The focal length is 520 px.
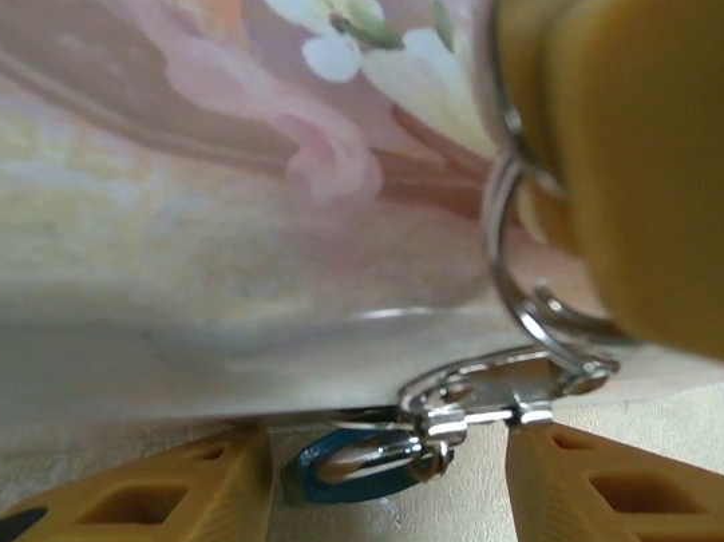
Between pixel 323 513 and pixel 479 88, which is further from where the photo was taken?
pixel 323 513

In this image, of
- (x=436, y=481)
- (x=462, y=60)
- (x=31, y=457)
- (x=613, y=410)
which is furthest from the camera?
(x=613, y=410)

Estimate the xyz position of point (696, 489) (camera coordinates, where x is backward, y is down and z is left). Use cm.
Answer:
(-6.5, 2.7, -4.2)

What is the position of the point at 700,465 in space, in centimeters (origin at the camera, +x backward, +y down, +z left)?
(-15.0, 5.7, -9.9)

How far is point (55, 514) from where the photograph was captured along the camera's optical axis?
2.57 inches

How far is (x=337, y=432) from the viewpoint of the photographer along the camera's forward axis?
0.102 meters

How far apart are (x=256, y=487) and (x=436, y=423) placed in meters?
0.032

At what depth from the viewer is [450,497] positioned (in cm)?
12.0

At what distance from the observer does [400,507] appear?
11.5 centimetres

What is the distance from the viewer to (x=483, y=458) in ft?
0.415

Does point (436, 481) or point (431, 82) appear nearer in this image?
point (431, 82)

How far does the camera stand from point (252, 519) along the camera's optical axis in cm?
8.4

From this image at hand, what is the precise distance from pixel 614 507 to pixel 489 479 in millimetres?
55

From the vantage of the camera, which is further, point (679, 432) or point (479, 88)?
point (679, 432)

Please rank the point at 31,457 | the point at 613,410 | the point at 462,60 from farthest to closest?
the point at 613,410, the point at 31,457, the point at 462,60

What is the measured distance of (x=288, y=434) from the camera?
110 mm

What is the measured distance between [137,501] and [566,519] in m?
0.058

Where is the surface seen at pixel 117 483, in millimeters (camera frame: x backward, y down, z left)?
(-73, 29, 33)

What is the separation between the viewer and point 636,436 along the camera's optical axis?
0.477ft

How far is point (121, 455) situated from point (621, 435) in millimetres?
126

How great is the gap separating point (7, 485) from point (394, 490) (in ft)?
0.224

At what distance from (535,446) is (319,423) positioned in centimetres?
4.8

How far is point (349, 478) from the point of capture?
0.100 m
